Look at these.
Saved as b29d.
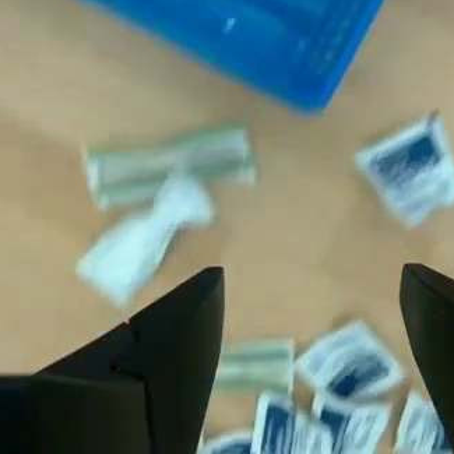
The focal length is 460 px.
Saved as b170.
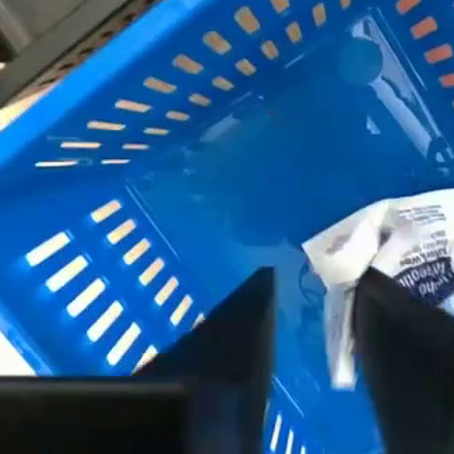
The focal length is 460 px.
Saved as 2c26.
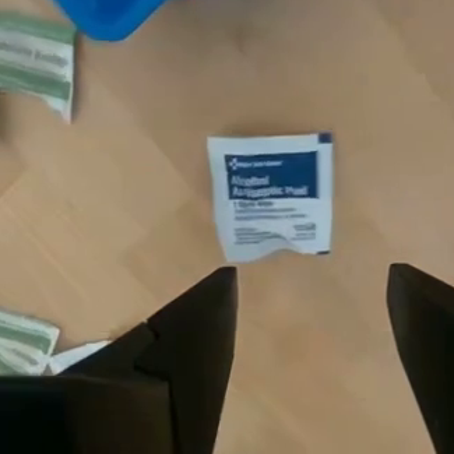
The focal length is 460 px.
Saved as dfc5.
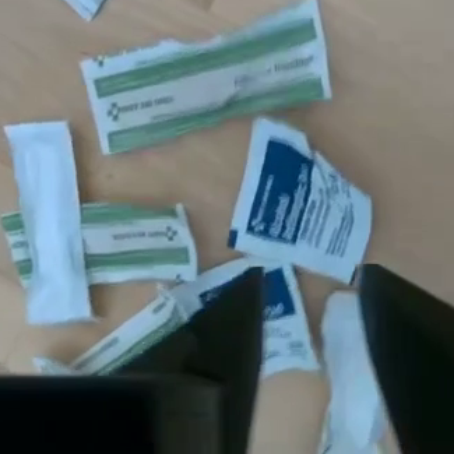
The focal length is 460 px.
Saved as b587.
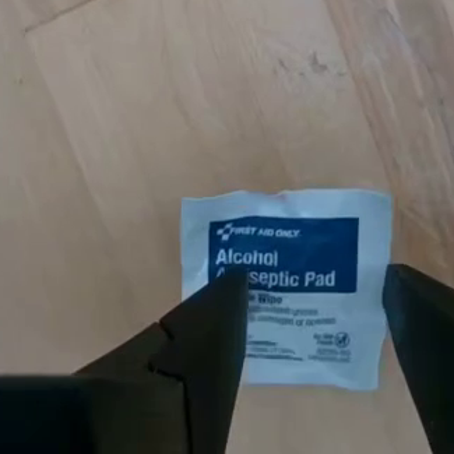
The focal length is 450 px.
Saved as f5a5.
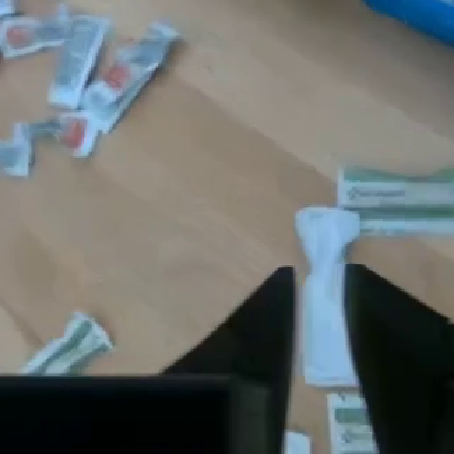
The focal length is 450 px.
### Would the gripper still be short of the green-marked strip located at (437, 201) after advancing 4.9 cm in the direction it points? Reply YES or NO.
YES

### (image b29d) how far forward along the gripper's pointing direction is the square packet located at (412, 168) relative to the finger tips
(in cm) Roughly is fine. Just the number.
14

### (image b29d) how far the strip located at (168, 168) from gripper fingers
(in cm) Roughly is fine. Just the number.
15

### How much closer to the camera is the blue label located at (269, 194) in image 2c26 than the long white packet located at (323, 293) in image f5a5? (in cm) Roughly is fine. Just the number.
5

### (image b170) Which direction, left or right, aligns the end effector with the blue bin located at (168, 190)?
left

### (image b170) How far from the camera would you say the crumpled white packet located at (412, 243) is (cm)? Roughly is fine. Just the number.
12

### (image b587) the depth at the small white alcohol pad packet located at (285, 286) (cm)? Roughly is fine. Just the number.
11

